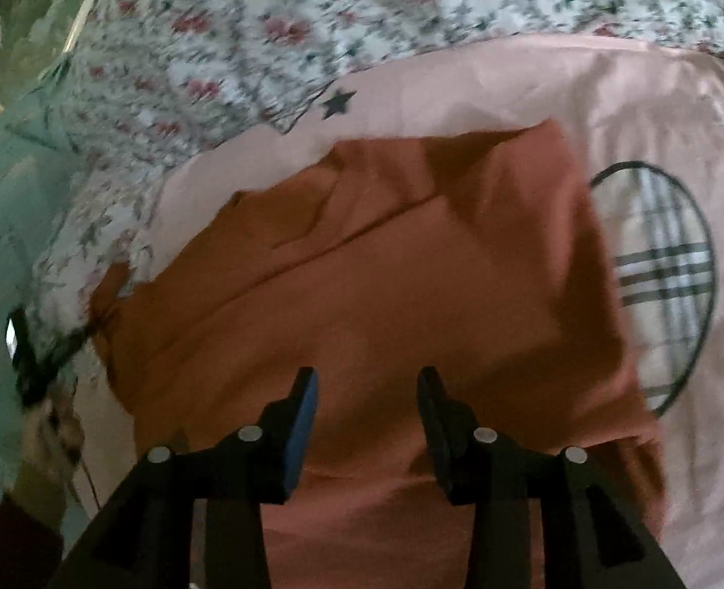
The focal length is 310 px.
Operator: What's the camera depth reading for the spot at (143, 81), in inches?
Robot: 10.7 inches.
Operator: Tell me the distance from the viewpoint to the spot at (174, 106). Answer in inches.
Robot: 12.7 inches.
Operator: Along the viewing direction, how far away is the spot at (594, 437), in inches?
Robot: 4.1 inches.
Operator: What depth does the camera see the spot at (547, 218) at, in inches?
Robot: 5.9 inches.
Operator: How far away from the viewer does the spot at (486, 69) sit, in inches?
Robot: 8.1 inches.
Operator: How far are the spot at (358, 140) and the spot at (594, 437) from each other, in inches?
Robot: 9.6 inches.
